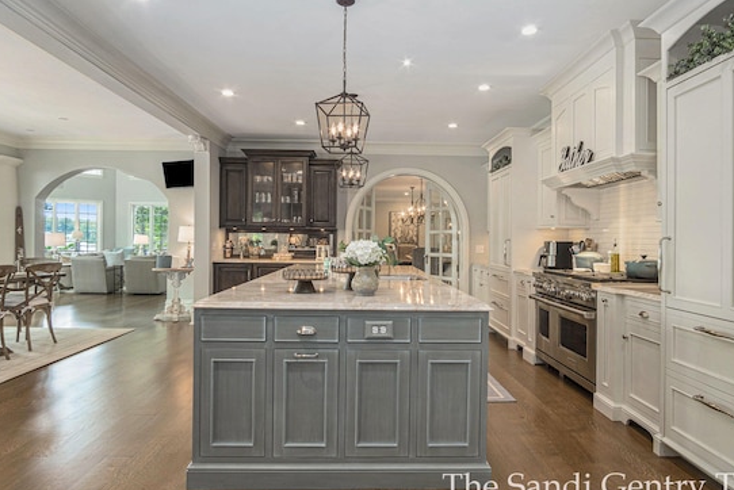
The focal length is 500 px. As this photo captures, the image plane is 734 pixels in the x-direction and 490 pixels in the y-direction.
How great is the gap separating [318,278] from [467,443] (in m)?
1.31

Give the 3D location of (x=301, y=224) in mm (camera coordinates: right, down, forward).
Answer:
(-980, -320, 7500)

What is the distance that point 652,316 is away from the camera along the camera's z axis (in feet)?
10.2

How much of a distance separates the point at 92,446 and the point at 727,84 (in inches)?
159

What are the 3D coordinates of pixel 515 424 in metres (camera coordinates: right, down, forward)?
(1.03, 1.24, 3.45)

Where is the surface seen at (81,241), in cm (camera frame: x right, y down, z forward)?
(-762, -10, 1359)

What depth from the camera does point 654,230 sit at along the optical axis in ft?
12.8

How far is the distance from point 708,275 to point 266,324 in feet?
7.57

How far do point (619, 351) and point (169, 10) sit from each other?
152 inches

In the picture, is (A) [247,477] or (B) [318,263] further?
(B) [318,263]

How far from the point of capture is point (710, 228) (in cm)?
252

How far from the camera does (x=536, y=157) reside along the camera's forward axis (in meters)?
5.52

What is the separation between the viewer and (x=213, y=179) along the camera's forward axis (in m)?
7.17

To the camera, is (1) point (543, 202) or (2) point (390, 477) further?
(1) point (543, 202)

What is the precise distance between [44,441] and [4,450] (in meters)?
0.19

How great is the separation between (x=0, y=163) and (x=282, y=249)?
4548 mm

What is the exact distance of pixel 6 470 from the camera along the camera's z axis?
109 inches

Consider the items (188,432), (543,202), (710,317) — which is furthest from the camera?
(543,202)

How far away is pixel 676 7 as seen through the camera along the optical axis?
2.74m

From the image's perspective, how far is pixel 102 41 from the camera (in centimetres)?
382

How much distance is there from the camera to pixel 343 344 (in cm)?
258

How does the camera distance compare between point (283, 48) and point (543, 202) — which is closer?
point (283, 48)

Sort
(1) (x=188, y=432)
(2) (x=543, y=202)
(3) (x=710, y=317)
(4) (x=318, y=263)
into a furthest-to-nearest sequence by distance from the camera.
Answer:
(4) (x=318, y=263) > (2) (x=543, y=202) > (1) (x=188, y=432) > (3) (x=710, y=317)
